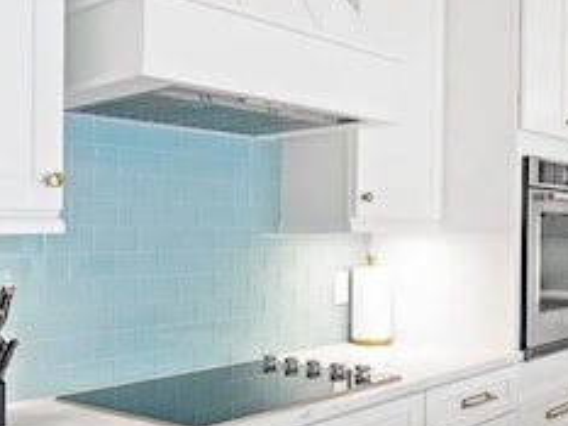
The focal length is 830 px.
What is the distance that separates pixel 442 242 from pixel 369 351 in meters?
0.51

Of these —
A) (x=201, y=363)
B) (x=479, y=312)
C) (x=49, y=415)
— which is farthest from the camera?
(x=479, y=312)

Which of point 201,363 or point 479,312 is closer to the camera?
point 201,363

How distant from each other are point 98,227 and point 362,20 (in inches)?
37.9

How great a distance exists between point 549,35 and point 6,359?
2.28 m

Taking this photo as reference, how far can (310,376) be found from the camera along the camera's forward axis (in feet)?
7.53

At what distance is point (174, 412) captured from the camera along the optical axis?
184 centimetres

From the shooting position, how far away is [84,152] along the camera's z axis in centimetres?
220

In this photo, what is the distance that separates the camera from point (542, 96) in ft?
10.0

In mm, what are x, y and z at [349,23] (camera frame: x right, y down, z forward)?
(172, -493, 2262)

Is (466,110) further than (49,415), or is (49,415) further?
(466,110)

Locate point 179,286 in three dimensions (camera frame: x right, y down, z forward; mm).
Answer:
(-311, 221, 2454)

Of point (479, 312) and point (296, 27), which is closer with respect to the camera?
point (296, 27)

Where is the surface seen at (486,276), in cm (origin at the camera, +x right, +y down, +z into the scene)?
(71, 23, 295)

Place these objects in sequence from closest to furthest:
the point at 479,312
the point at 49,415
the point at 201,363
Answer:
the point at 49,415 < the point at 201,363 < the point at 479,312

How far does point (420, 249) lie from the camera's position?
3144 millimetres

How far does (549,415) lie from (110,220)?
1816 millimetres

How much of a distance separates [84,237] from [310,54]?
75 cm

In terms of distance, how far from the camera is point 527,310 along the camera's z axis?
2.89 metres

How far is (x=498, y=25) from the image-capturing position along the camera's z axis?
2.96m

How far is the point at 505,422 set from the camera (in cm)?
275

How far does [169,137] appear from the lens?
8.01 ft

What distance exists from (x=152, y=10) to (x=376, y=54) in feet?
2.42
